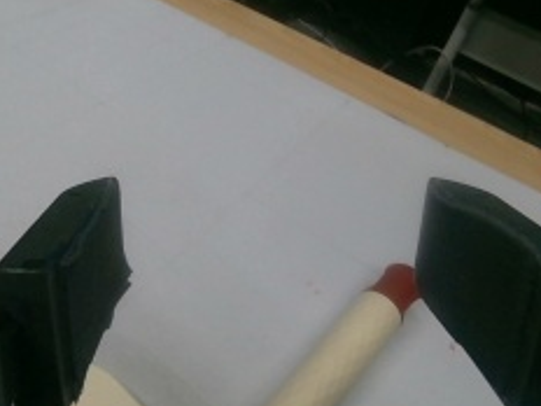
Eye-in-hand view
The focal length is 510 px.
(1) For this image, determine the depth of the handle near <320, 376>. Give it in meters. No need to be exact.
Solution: 0.22 m
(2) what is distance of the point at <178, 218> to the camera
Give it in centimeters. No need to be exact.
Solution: 27 cm
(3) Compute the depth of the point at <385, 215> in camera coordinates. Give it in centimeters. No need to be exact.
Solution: 31 cm
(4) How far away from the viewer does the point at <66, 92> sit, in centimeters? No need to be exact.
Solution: 33 cm
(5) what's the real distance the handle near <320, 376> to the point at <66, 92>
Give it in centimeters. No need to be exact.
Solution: 24 cm
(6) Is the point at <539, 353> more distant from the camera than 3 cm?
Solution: Yes
